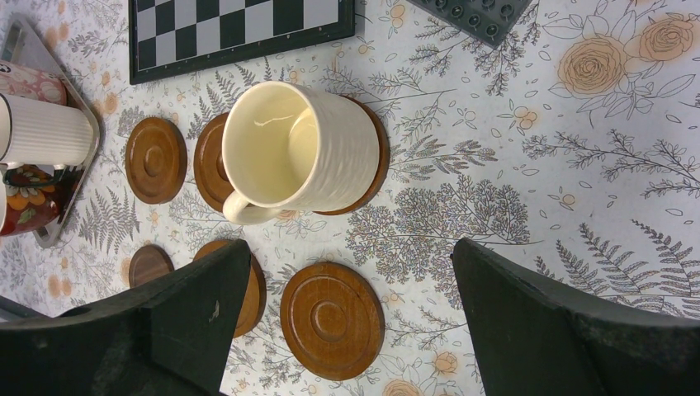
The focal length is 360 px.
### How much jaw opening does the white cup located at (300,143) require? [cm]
8.5 cm

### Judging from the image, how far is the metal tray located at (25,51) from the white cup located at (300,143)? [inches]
24.0 in

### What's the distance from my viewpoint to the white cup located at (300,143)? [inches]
12.8 in

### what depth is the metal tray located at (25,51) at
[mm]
599 mm

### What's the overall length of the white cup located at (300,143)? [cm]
12.2 cm

